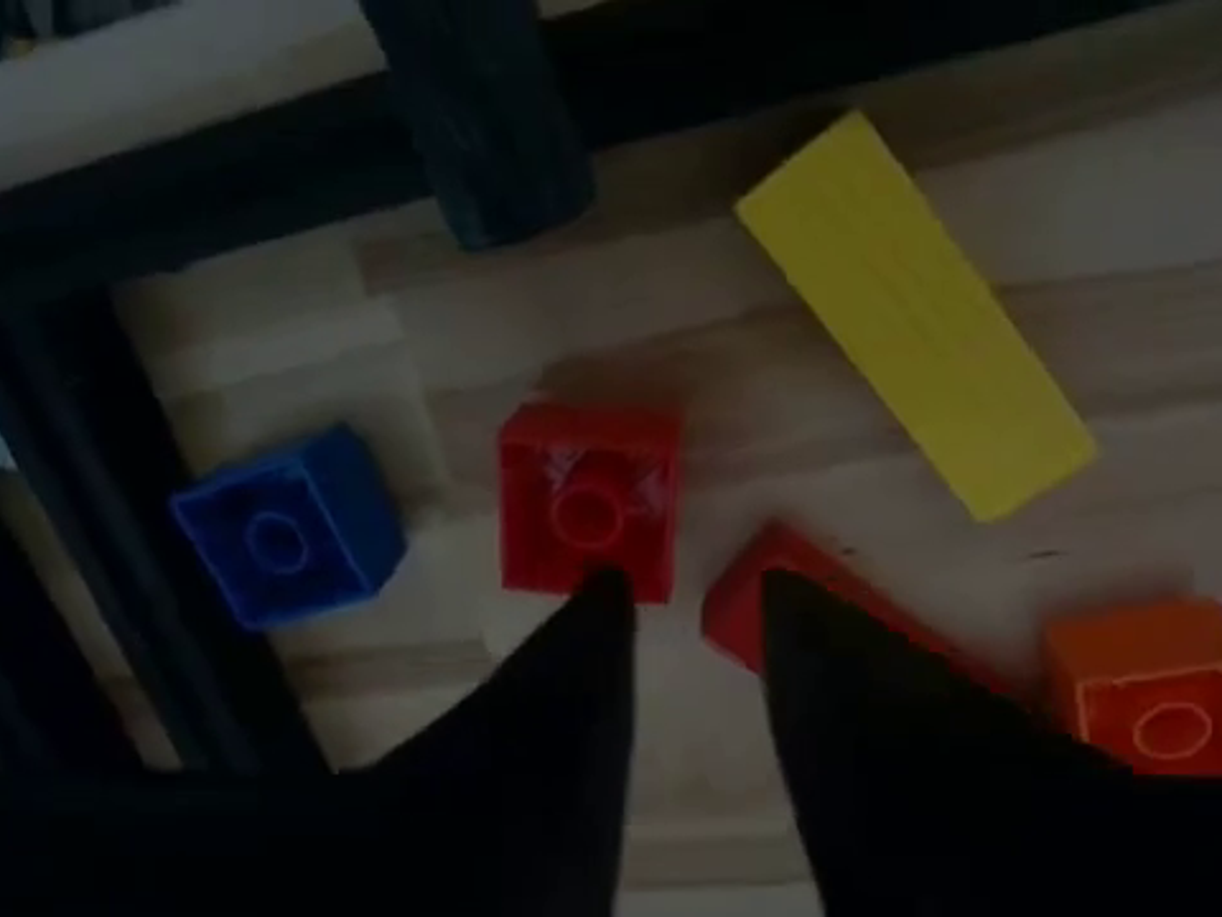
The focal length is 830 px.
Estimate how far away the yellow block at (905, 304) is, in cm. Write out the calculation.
True size ≈ 7.0 cm
Endpoints: (795, 157), (1042, 487)
Size in pixels = sqrt((1042 - 795)^2 + (487 - 157)^2) = 412 px
Distance = focal length * true size / size in pixels = 830 * 7.0 / 412 = 14.1 cm
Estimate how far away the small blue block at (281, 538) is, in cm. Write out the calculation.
True size ≈ 3.8 cm
Endpoints: (206, 567), (390, 498)
Size in pixels = sqrt((390 - 206)^2 + (567 - 498)^2) = 197 px
Distance = focal length * true size / size in pixels = 830 * 3.8 / 197 = 16.0 cm
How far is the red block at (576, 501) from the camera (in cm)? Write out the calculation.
True size ≈ 3.2 cm
Endpoints: (501, 496), (676, 508)
Size in pixels = sqrt((676 - 501)^2 + (508 - 496)^2) = 175 px
Distance = focal length * true size / size in pixels = 830 * 3.2 / 175 = 15.2 cm
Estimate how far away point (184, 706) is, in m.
0.184
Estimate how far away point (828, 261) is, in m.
0.133
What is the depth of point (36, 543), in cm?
19.5
